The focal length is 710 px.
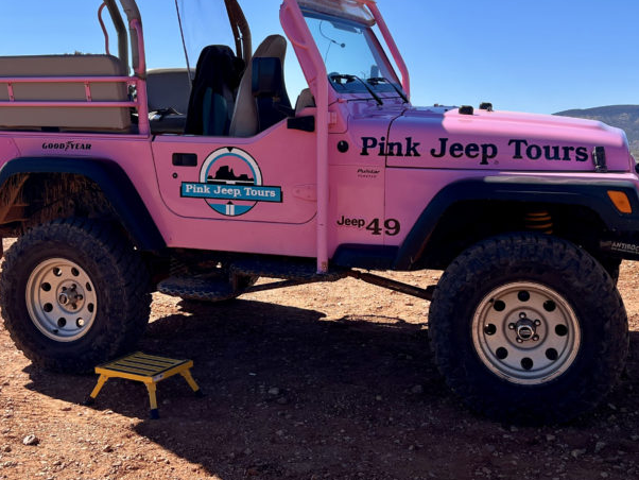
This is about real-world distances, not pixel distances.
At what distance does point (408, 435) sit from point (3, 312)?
275cm

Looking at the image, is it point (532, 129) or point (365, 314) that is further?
point (365, 314)

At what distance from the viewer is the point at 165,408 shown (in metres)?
4.07

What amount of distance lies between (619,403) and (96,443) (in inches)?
111

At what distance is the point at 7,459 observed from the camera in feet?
11.4

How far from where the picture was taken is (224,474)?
337 cm

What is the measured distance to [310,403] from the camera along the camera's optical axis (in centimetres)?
415

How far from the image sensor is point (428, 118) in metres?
4.05

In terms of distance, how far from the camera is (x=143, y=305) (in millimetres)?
4525

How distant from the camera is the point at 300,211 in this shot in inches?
164

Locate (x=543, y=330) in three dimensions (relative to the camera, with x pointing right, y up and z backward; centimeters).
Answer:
(118, -47, -379)

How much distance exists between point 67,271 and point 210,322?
1406 mm

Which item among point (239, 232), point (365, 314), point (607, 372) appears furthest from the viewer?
point (365, 314)

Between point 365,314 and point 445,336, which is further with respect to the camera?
point 365,314

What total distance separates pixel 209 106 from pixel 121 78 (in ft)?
2.01

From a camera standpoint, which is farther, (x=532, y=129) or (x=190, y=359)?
(x=190, y=359)

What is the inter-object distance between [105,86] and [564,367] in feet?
10.3

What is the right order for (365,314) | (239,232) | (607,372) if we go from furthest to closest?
(365,314) → (239,232) → (607,372)

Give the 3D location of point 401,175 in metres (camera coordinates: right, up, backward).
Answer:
(0.46, 0.36, -3.94)

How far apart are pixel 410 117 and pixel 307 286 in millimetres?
3175

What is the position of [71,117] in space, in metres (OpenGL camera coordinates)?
(-1.60, 0.80, -4.52)

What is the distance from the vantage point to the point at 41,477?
332cm

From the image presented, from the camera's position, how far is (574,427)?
3.75 meters
